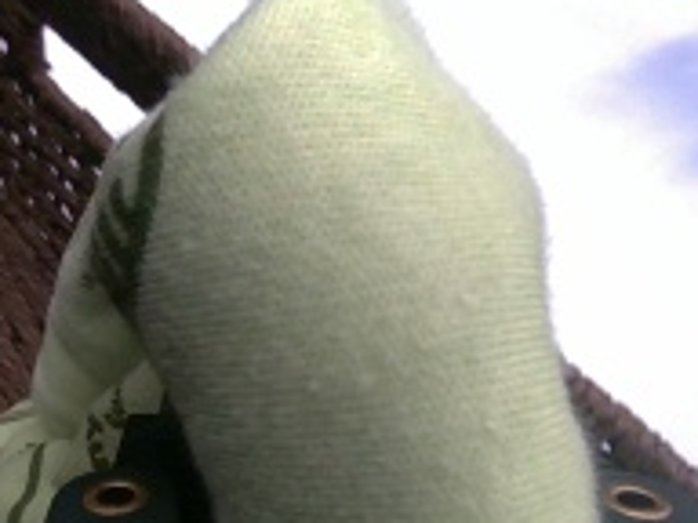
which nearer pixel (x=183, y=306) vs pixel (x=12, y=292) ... pixel (x=183, y=306)
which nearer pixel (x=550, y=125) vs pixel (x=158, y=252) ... pixel (x=158, y=252)
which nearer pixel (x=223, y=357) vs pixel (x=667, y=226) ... pixel (x=223, y=357)
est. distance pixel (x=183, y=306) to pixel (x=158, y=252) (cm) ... 0.5
